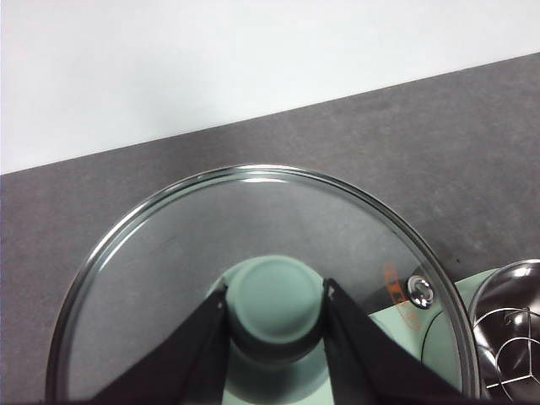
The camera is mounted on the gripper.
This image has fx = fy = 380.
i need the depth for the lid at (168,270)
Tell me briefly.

Maybe 16.7 cm.

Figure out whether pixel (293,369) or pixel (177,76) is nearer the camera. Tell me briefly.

Closer: pixel (293,369)

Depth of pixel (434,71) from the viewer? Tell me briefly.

62.7 cm from the camera.

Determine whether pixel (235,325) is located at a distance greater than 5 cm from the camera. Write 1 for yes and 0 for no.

1

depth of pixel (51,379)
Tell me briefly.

Roughly 13.4 cm from the viewpoint.

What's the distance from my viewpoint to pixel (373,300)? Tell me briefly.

Roughly 16.6 cm.

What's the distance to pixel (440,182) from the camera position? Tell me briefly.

About 51.9 cm.

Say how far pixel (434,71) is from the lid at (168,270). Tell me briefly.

Just about 60.3 cm.

